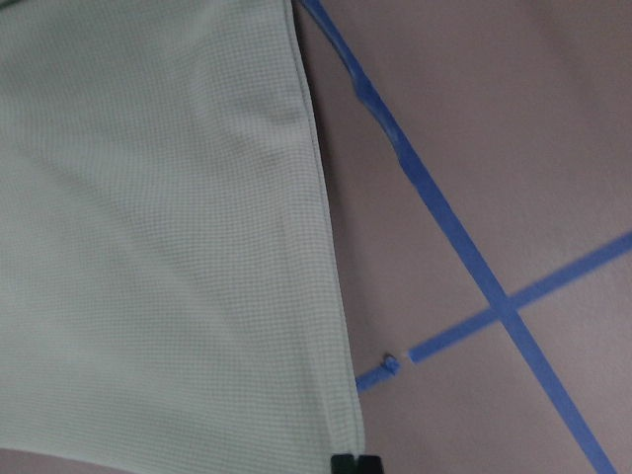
### How far into the scene is pixel <398, 449>, counting from the camera?
(A) 587 millimeters (B) 282 millimeters
B

### Estimate depth: pixel <152, 178>.
(A) 238 millimeters (B) 109 millimeters
A

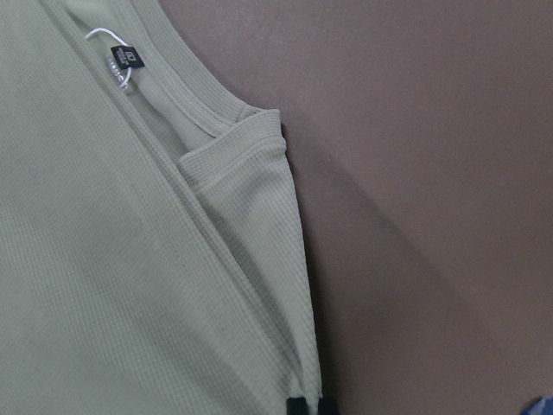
### How far into the scene is pixel <178, 326>, counting from the camera?
(A) 1801 millimeters (B) 197 millimeters (C) 862 millimeters (D) 413 millimeters
B

### Estimate depth: pixel <495, 312>.
(A) 189 millimeters (B) 131 millimeters
A

